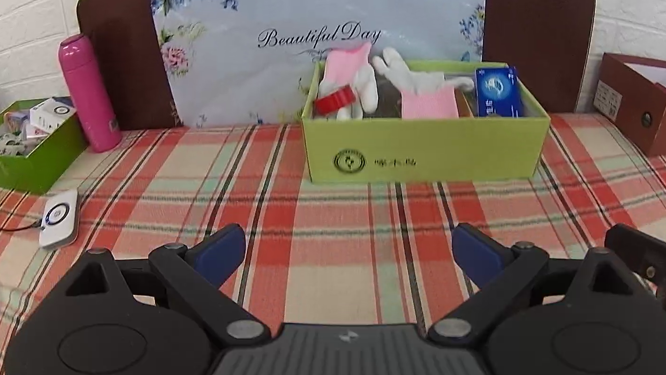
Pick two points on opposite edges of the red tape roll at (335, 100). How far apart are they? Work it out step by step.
Actual span ≈ 4.8 cm
Edge pixels: (315, 111), (353, 92)
Span in pixels = √((353 − 315)² + (111 − 92)²) = 42 px
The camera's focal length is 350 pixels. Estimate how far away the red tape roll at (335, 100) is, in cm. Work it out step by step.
Distance = focal length × actual span / span in pixels = 350 × 4.8 / 42 = 40.0 cm
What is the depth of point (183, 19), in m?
0.45
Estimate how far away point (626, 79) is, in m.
0.45
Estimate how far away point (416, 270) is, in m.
0.31
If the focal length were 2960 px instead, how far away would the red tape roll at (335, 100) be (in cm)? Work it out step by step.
Distance = focal length × actual span / span in pixels = 2960 × 4.8 / 42 = 338.3 cm
